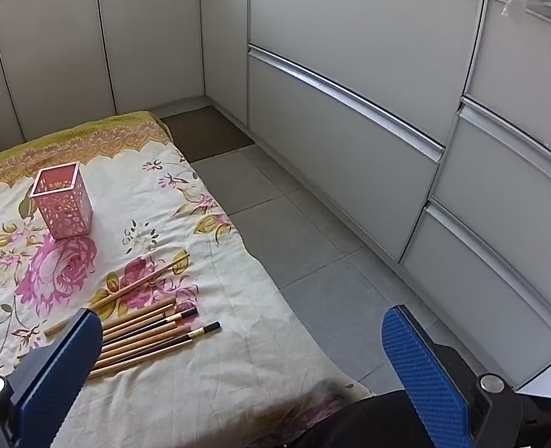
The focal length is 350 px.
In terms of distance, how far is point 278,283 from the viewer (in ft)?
2.851

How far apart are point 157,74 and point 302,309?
3.561 feet

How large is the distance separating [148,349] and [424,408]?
0.372 meters

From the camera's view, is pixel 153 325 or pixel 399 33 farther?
pixel 399 33

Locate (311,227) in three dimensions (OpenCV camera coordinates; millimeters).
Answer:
(107, 12, 1018)

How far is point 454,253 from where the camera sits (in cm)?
64.6

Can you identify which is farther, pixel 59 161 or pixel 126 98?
pixel 126 98

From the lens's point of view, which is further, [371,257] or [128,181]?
[371,257]

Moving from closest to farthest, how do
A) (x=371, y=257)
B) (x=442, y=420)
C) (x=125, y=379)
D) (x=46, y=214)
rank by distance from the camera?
(x=442, y=420) → (x=125, y=379) → (x=46, y=214) → (x=371, y=257)

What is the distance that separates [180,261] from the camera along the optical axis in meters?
0.494

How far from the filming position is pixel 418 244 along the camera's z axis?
0.732m

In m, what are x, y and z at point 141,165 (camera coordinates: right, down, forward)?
(-0.272, -0.120, 0.666)

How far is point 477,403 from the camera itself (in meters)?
0.067

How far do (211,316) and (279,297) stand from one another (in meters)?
0.093

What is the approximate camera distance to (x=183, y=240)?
1.718 feet

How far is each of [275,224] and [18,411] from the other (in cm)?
96.4

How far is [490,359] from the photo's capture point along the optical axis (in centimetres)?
62.2

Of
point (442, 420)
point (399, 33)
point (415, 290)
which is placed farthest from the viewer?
point (415, 290)

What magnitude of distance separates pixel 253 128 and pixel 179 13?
572 millimetres

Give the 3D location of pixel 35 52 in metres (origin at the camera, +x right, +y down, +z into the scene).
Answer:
(-0.847, -0.620, 0.917)

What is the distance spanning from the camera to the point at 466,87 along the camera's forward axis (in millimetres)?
496

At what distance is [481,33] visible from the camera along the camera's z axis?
421mm

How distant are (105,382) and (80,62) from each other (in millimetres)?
1186
